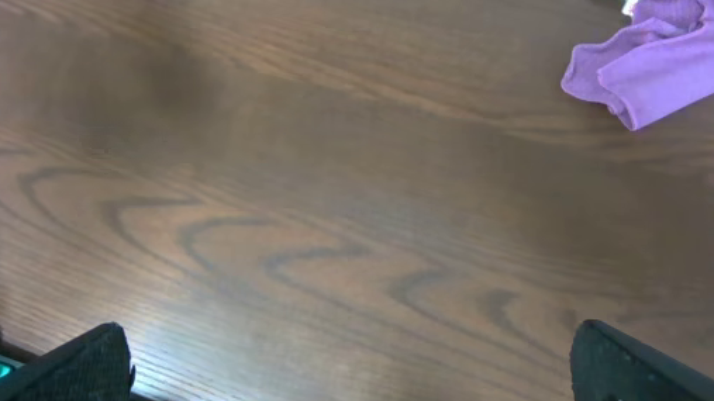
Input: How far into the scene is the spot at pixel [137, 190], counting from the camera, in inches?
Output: 20.2 inches
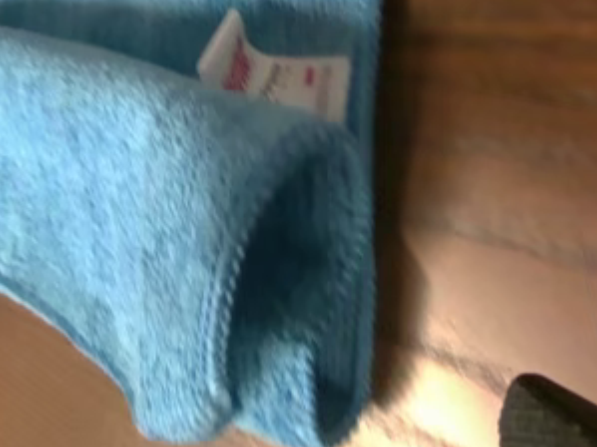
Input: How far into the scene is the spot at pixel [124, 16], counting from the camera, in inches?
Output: 6.8 inches
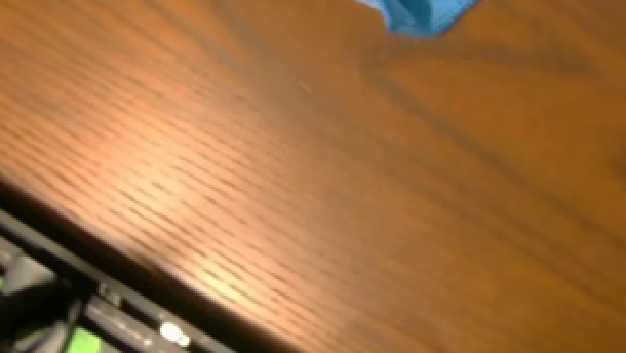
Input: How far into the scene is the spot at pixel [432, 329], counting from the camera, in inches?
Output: 13.4 inches
